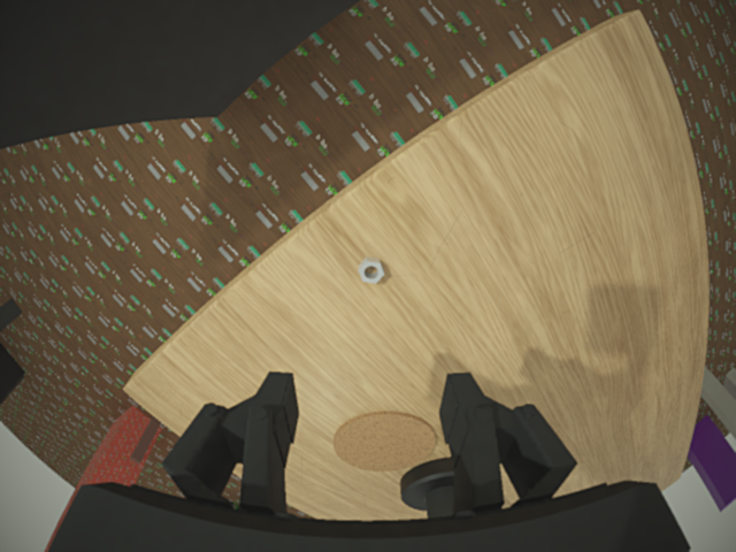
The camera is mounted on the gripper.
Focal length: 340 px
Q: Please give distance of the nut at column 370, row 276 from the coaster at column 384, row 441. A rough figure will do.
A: 16 cm
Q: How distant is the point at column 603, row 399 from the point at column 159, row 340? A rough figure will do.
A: 147 cm
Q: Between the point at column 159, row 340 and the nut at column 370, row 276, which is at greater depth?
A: the point at column 159, row 340
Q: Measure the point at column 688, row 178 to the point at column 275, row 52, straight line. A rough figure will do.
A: 88 cm
